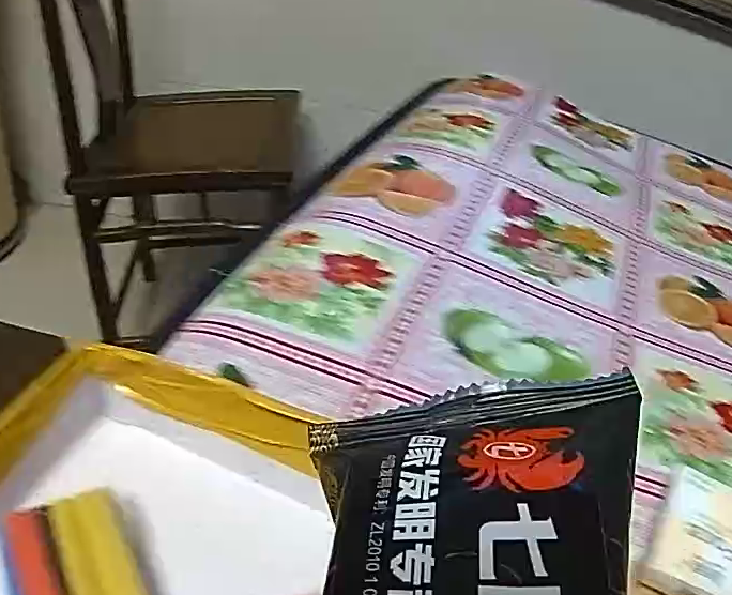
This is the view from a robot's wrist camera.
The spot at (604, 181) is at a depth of 0.5 m.
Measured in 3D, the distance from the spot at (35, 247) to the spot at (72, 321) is 0.4 m.
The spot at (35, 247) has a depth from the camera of 1.8 m.
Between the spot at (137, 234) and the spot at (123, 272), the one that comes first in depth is the spot at (137, 234).
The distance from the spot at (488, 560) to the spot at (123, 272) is 1.6 m.
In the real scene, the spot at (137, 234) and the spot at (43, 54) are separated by 0.9 m, point to point.
